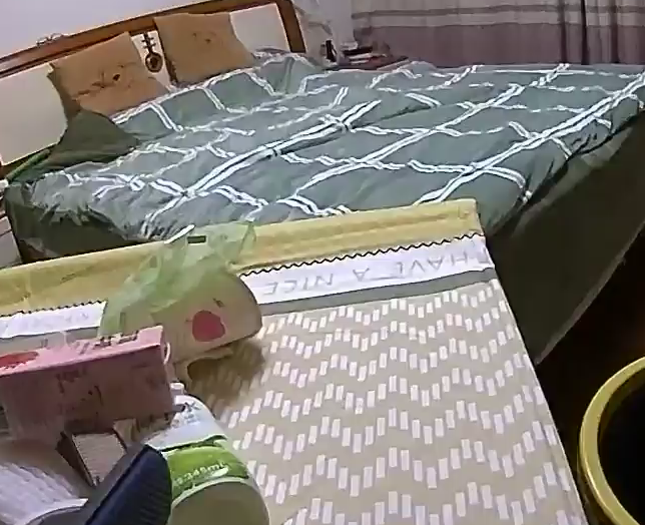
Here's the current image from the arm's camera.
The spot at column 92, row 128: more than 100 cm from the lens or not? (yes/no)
yes
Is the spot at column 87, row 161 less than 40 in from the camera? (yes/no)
no
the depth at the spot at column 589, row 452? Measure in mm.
Approximately 353 mm.
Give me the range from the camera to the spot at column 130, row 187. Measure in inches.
Approximately 63.9 in.
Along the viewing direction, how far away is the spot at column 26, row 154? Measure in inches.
About 93.2 in from the camera.
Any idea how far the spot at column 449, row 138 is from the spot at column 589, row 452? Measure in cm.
That's roughly 120.4 cm.
